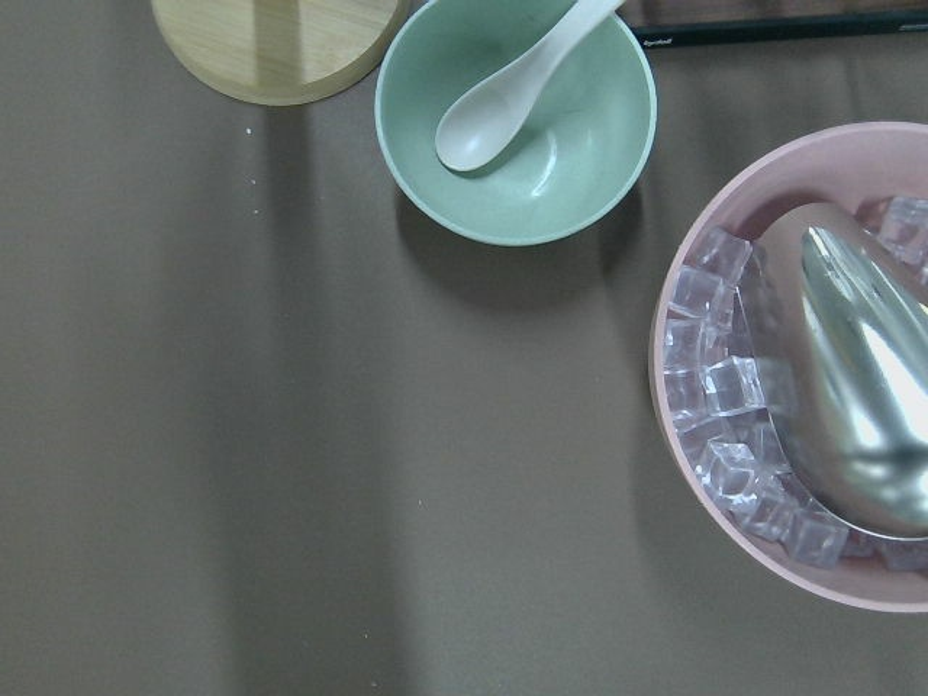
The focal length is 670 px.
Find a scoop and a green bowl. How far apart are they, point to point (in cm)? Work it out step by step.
Scoop: pixel (835, 312), depth: about 29.1 cm
Green bowl: pixel (577, 155), depth: about 36.7 cm
Gap across the image: about 13.4 cm
Depth gap = 36.7 - 29.1 = 7.6 cm
Straight-line distance = sqrt(gap across the image^2 + depth gap^2) = sqrt(13.4^2 + 7.6^2) = 15.4 cm
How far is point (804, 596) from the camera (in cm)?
35.6
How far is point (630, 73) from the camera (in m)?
0.334
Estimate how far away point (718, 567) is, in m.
0.358
